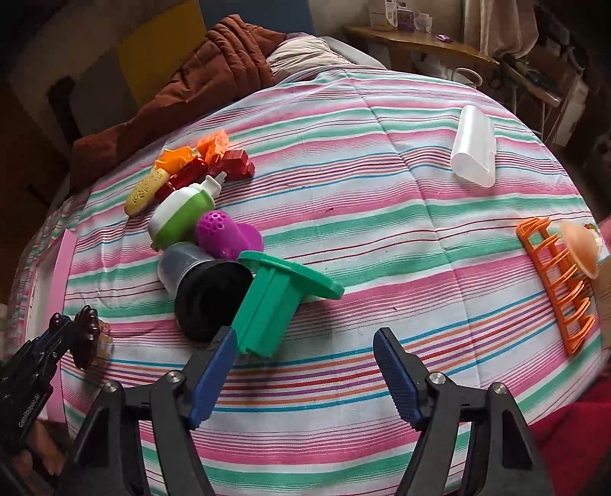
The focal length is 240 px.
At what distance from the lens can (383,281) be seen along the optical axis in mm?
158

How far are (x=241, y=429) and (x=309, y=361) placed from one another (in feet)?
0.223

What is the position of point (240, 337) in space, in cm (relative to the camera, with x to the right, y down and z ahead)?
(-3.4, 3.8, 12.1)

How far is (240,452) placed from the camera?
0.117 metres

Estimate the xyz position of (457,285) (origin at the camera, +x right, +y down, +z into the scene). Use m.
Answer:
(0.113, 0.013, 0.145)

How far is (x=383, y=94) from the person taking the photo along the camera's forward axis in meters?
0.275

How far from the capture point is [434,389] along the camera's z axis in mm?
65

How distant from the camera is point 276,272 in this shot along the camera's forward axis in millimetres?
130

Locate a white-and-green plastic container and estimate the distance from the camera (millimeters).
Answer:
[180,216], 168 millimeters

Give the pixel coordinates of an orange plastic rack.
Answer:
(556, 282)

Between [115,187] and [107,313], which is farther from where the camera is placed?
[115,187]

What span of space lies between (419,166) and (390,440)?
23.4 centimetres

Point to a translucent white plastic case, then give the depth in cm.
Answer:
(474, 147), 17.4 cm

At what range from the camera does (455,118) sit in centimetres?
23.0

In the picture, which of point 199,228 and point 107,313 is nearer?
point 199,228

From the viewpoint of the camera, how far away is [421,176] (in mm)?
193

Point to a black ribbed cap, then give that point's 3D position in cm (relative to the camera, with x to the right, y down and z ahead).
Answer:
[199,282], at (-5.8, 0.9, 12.2)

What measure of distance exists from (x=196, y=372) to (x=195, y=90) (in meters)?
0.461

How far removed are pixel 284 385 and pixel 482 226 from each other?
0.206 m

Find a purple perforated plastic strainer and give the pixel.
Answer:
(227, 235)

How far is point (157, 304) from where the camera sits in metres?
0.180
